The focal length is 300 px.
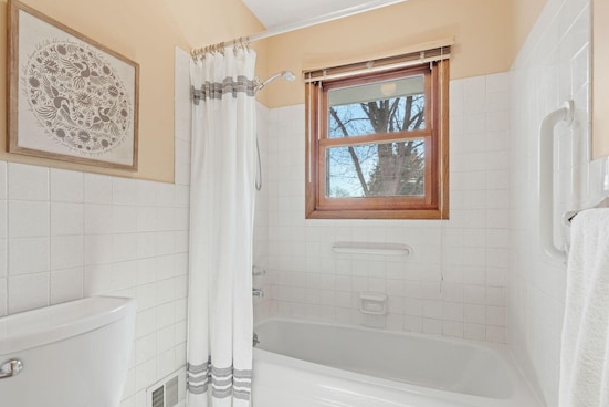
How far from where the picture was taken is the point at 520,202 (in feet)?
5.27

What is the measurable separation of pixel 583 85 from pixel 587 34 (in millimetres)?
138

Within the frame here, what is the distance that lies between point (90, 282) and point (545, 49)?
1.98 m

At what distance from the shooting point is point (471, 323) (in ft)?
6.13

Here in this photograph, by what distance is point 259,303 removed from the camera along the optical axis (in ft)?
7.19

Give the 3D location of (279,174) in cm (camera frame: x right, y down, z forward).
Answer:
(-21, -22, 234)

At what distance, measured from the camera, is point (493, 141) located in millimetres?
1869

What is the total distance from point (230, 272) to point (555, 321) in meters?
1.30

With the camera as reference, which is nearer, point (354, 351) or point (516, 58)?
point (516, 58)

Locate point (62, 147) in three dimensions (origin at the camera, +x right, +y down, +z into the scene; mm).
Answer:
(-814, -186, 965)

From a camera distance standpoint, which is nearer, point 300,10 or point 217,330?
point 217,330

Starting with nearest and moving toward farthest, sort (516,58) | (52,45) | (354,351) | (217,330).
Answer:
(52,45)
(217,330)
(516,58)
(354,351)

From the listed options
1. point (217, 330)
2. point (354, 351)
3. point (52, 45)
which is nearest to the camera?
point (52, 45)

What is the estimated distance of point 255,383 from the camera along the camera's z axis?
1457 mm

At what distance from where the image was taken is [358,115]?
2248 mm

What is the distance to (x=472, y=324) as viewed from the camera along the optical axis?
187cm

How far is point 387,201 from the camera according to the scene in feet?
6.96

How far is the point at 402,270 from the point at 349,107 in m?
1.22

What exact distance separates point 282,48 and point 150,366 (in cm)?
227

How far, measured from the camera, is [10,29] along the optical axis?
0.84 m

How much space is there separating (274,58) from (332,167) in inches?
38.6

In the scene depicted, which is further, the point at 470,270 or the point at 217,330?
the point at 470,270

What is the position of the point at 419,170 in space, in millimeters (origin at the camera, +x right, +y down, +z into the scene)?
(763, -214, 2079)
